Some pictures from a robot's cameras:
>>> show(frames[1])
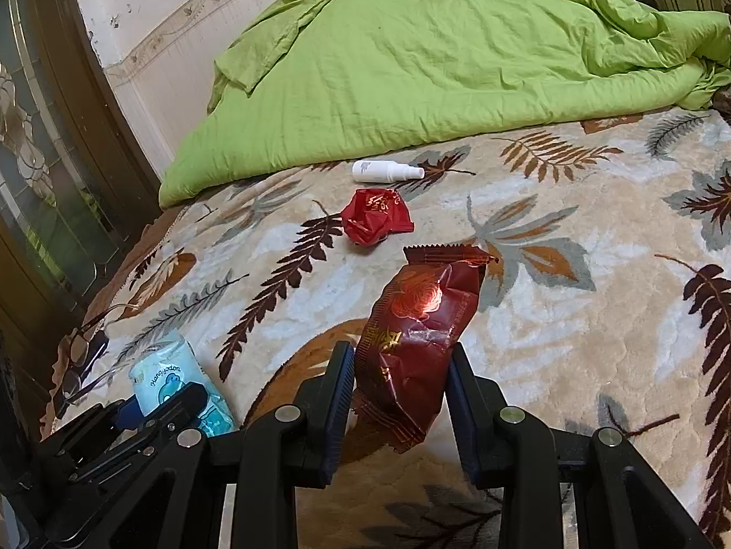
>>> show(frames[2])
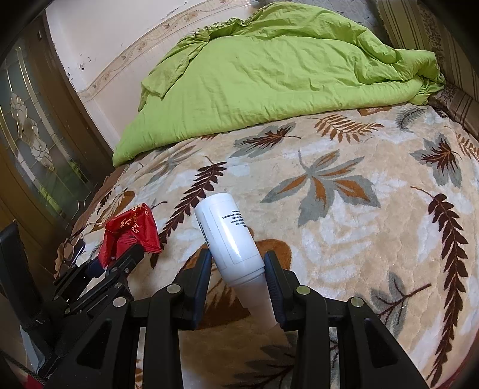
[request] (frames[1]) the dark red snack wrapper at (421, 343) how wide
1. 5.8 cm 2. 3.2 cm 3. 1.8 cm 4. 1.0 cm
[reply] 2
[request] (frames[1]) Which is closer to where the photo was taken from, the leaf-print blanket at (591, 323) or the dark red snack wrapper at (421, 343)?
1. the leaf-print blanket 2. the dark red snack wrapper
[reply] 2
